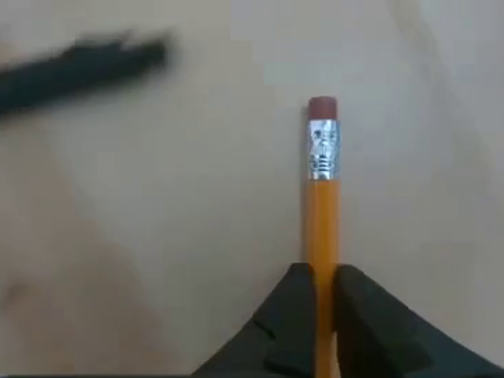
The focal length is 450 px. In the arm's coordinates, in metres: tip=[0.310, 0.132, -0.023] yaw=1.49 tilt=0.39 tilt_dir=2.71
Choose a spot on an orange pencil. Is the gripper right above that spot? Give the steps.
Orange pencil: at (320, 216)
Going straight down, the gripper lands at: (319, 280)
Gap right in the image ≈ -0.001 m
Gap up in the image ≈ 0.016 m
Image right, in the arm's axes = (cos(yaw), sin(yaw)) = (cos(1.49), sin(1.49)) = (0.081, 0.997)
Image up, in the arm's axes = (-sin(yaw), cos(yaw)) = (-0.997, 0.081)
Move = gap right × image right + gap up × image up = -0.001 × (0.081, 0.997) + 0.016 × (-0.997, 0.081) = (-0.016, 0.000) m
Goal = tip + move = (0.310, 0.132) + (-0.016, 0.000) = (0.294, 0.132) m
Length of the move = √((-0.016)² + 0.000²) = 0.016 m
Lined up (within 0.02 m)? 0.016 < 0.02, so yes
